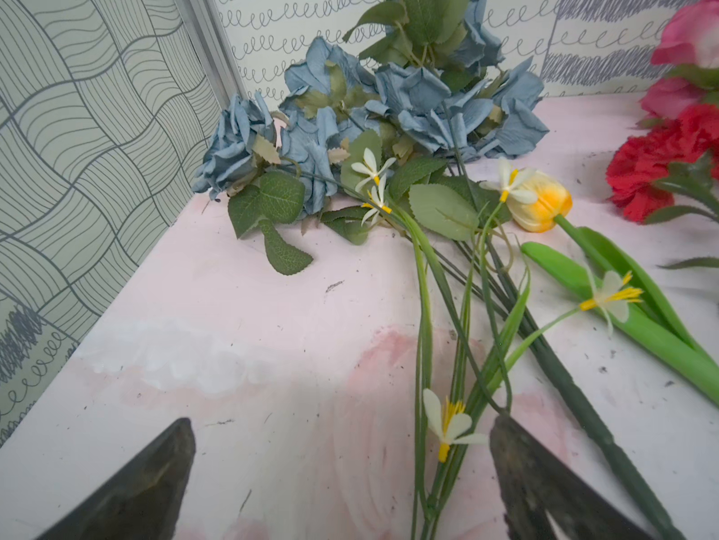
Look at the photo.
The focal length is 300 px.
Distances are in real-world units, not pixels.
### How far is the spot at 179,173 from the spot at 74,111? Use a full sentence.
The segment joining the spot at 179,173 and the spot at 74,111 has a length of 11.8 centimeters.

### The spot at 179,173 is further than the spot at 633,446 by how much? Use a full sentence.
Behind the spot at 633,446, at a greater camera distance, sits the spot at 179,173, by 21.4 centimeters.

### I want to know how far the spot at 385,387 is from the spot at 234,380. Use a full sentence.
Between the spot at 385,387 and the spot at 234,380, the distance is 8.8 centimeters.

